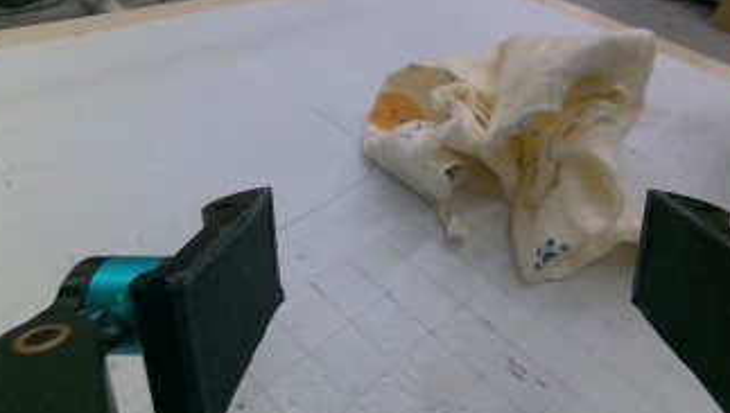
* **the spot at pixel [498, 296] depth:** 20 cm
* **the spot at pixel [649, 161] distance to camera:** 29 cm
* **measured depth of the spot at pixel [362, 102]:** 31 cm
* **the spot at pixel [579, 226] camera range:** 20 cm
